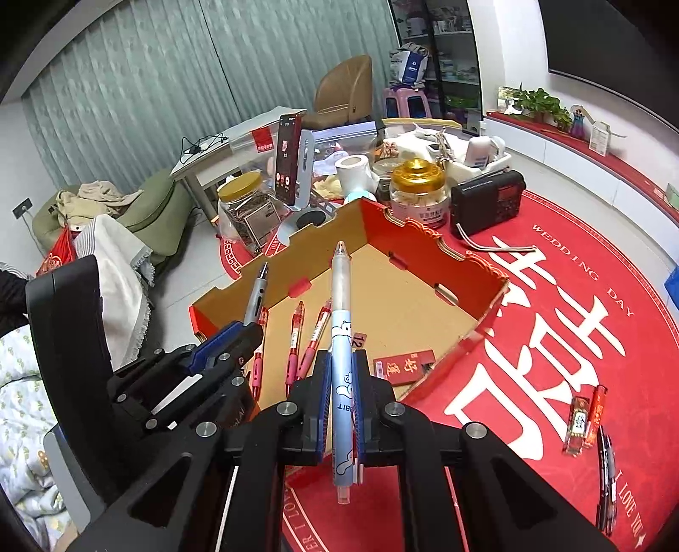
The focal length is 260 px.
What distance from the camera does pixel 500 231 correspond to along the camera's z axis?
0.384m

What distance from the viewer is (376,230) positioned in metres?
0.384

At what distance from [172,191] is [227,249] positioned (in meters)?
1.335

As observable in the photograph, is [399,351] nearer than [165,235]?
Yes

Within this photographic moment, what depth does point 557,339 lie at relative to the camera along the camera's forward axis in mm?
243

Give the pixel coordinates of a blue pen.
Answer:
(342, 340)

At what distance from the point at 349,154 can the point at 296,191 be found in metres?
0.174

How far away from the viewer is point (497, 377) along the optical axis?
24.2 cm

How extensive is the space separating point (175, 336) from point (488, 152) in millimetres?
1299

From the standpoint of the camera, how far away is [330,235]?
0.380 meters

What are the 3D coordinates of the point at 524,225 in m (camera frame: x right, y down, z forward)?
(0.332, -0.117, 0.381)

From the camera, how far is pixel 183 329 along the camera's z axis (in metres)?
1.046

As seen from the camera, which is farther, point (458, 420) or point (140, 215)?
point (140, 215)

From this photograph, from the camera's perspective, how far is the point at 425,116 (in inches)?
73.50

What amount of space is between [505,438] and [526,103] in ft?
6.479

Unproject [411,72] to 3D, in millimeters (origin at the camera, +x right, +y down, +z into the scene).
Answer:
(579, -1809, 1560)

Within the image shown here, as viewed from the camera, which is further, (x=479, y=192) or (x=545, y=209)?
(x=545, y=209)

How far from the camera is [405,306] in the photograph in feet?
1.092
